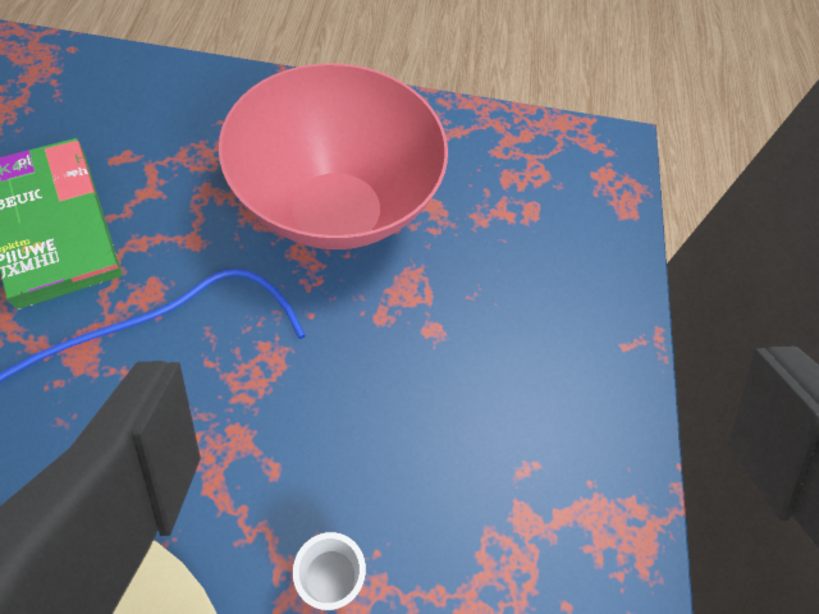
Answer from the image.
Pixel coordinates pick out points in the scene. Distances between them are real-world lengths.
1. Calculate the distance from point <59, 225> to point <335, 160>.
Approximately 0.217 m
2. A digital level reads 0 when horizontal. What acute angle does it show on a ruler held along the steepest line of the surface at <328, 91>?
Approximately 66 deg
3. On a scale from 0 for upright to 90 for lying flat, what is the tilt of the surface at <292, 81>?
Approximately 15 deg
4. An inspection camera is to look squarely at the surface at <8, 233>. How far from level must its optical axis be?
Approximately 90 deg
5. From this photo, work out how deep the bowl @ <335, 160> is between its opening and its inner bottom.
Approximately 0.076 m
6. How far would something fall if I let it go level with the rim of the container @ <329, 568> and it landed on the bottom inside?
Approximately 0.036 m
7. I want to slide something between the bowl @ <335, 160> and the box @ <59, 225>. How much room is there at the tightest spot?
Approximately 0.105 m
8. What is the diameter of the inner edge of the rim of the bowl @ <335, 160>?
Approximately 0.159 m
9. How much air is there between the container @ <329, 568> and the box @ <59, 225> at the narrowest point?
Approximately 0.248 m
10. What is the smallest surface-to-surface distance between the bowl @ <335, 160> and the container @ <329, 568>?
Approximately 0.184 m
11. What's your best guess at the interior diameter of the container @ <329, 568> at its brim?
Approximately 0.034 m
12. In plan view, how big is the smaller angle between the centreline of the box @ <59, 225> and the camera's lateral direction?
Approximately 65 deg
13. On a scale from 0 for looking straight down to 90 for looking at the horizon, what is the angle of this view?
Approximately 29 deg
